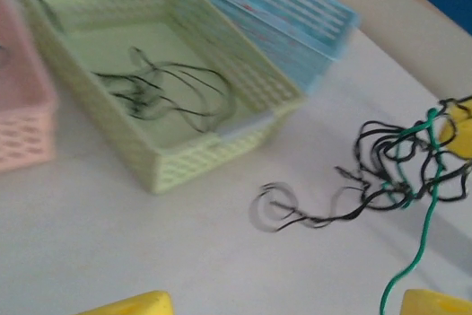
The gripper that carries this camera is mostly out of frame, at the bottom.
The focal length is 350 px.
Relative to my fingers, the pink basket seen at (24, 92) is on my left.
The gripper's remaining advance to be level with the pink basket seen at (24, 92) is 29.9 cm.
